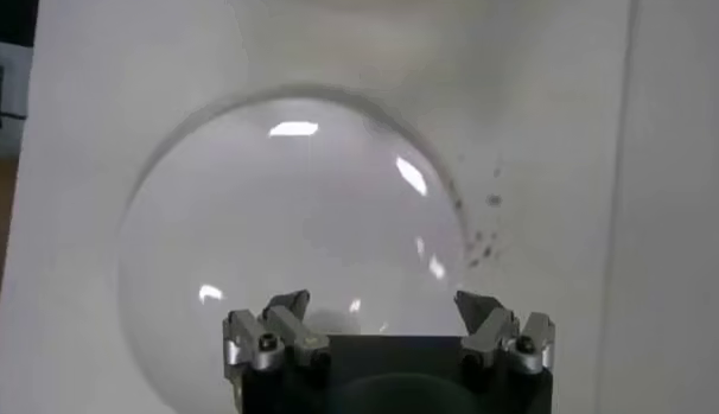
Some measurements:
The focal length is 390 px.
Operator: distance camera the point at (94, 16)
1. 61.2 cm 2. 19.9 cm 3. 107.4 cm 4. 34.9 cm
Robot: 4.
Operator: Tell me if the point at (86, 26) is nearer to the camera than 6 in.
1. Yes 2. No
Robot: 2.
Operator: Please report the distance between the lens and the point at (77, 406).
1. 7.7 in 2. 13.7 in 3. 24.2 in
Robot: 2.
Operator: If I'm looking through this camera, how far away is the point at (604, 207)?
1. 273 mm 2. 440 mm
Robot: 2.
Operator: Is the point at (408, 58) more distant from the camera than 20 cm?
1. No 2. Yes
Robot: 2.
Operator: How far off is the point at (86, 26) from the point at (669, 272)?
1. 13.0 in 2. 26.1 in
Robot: 2.
